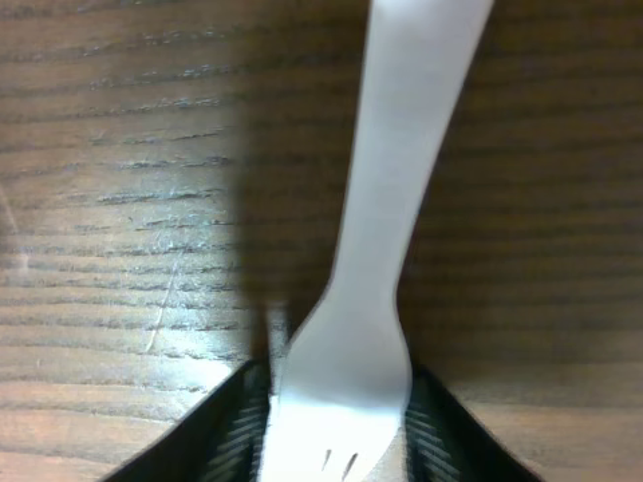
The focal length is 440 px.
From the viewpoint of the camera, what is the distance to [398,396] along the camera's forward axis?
92 mm

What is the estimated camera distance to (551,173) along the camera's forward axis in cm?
7.6

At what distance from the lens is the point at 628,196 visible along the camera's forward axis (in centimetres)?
7.6

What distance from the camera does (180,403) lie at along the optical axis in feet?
0.331

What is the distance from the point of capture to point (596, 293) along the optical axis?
0.274 ft

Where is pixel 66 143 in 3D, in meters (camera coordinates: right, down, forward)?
(-0.047, -0.018, 0.080)

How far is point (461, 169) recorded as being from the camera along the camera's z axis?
0.077 m

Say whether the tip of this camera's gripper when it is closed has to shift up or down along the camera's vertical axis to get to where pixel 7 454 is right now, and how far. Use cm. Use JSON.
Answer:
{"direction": "down", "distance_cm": 2.0}

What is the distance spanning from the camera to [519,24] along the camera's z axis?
0.222ft

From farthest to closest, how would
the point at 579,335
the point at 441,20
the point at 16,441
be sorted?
1. the point at 16,441
2. the point at 579,335
3. the point at 441,20

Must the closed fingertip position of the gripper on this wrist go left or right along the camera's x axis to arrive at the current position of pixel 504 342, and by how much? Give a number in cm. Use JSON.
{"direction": "right", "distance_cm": 3.6}

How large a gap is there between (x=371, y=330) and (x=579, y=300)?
0.041m

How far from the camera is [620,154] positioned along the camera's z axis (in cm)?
7.4

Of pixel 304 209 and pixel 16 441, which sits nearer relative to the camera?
pixel 304 209

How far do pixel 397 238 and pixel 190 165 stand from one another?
0.040 metres

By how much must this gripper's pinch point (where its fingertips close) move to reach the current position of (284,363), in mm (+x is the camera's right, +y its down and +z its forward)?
(-10, -8, 0)

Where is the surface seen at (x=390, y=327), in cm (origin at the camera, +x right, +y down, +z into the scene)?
(1.4, 1.7, 8.7)

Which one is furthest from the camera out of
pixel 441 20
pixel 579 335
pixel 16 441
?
pixel 16 441

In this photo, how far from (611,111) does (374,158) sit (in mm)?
40

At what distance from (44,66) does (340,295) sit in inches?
2.62

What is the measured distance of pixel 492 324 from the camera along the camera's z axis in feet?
0.287

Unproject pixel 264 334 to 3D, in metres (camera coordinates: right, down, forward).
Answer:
(-0.012, 0.020, 0.092)

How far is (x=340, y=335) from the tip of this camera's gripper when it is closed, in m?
0.017

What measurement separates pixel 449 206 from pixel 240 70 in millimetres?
44

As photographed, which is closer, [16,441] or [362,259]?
[362,259]

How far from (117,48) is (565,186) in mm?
81
